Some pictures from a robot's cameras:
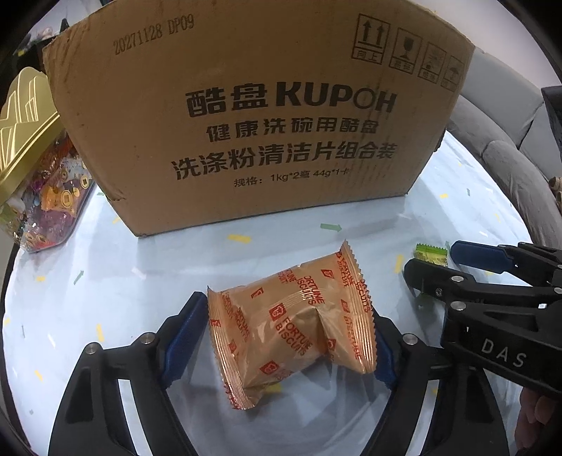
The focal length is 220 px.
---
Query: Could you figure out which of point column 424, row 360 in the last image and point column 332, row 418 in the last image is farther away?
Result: Point column 332, row 418 in the last image.
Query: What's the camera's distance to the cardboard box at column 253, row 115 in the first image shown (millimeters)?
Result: About 85 mm.
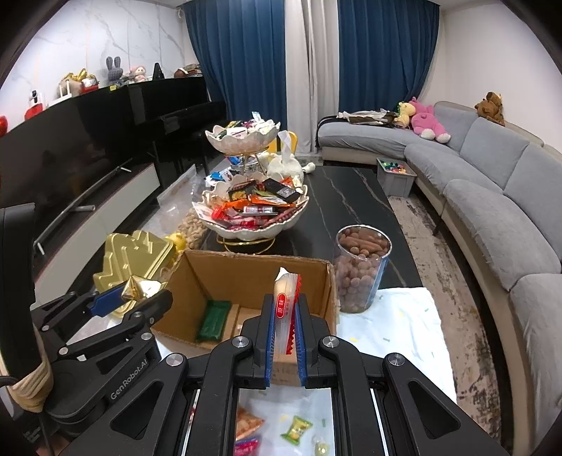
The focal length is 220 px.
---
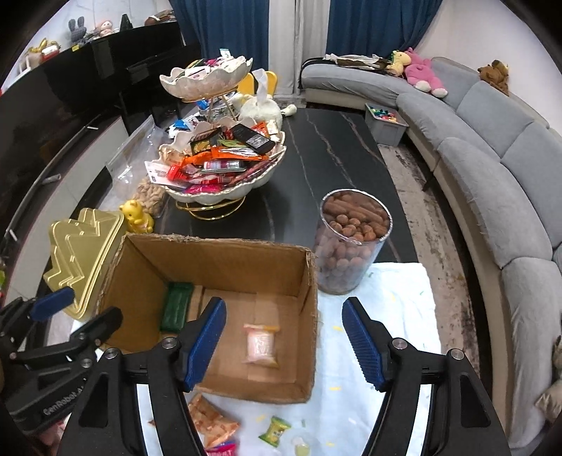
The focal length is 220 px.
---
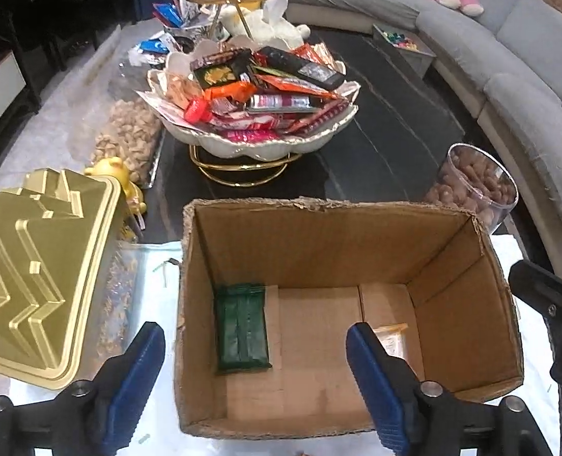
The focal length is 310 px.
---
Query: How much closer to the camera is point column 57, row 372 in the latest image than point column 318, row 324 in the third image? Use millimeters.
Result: 146 mm.
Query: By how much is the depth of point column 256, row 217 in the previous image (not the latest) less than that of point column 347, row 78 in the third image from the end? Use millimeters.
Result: 1394 mm.
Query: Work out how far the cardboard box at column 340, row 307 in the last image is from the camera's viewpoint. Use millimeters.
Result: About 321 mm.
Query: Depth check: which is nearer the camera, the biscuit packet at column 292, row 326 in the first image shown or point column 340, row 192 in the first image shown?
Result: The biscuit packet at column 292, row 326 in the first image shown.
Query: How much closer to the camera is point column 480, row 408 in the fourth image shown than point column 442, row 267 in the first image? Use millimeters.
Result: 29 mm.
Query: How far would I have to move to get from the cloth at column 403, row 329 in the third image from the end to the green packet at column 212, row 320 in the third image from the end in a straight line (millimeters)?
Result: About 359 mm.
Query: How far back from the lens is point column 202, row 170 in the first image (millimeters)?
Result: About 104 mm.
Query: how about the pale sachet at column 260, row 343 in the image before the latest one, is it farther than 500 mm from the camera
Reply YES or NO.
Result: NO.
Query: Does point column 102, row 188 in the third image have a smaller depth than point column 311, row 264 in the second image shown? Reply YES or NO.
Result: NO.
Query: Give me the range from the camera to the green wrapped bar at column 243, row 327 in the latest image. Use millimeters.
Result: About 288 mm.
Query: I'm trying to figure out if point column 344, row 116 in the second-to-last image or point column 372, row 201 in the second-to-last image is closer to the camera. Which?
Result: Point column 372, row 201 in the second-to-last image.
